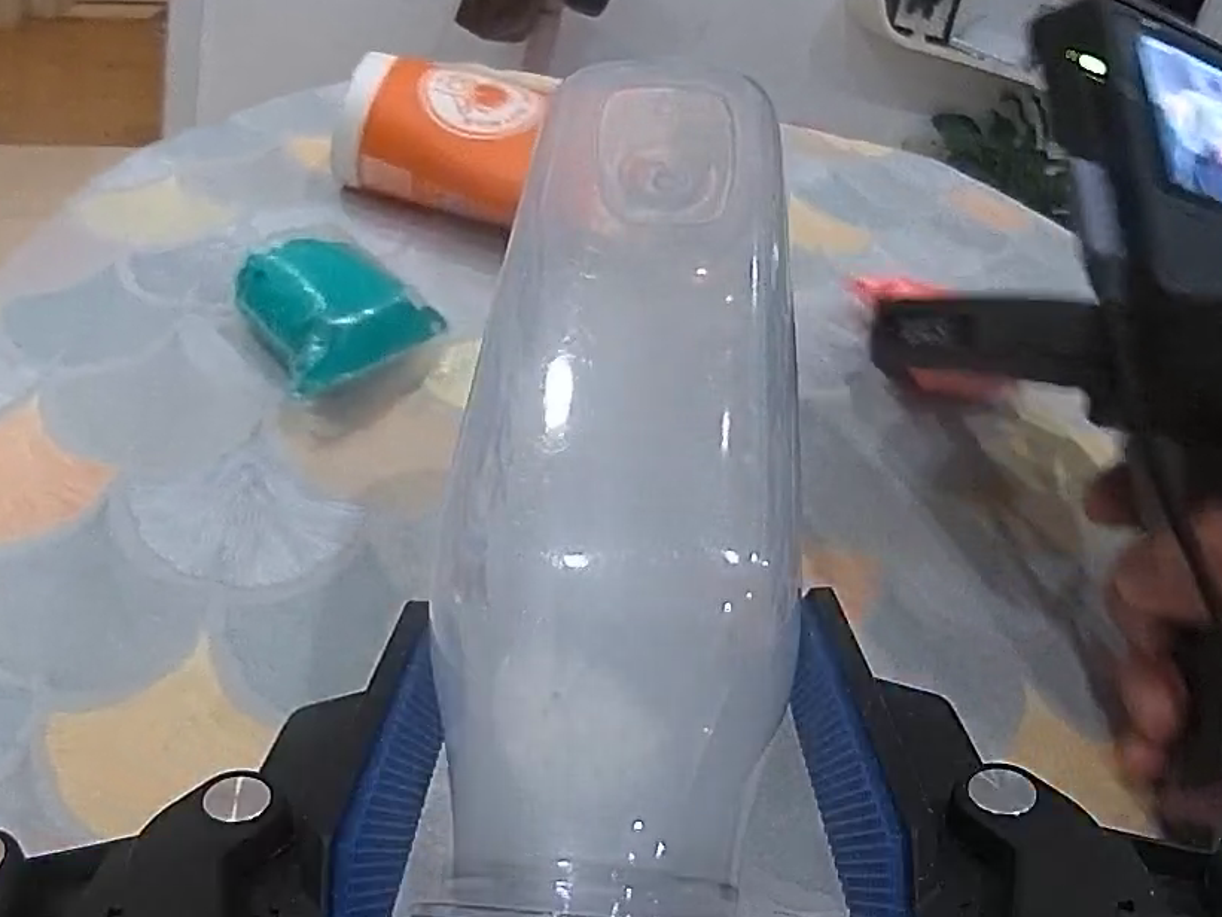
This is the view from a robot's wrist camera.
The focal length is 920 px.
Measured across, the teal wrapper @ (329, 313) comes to 3.9cm.
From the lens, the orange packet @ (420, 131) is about 29.9cm away.
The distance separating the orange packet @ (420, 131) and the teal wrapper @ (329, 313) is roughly 9.7cm.
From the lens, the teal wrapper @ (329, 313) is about 23.1cm away.
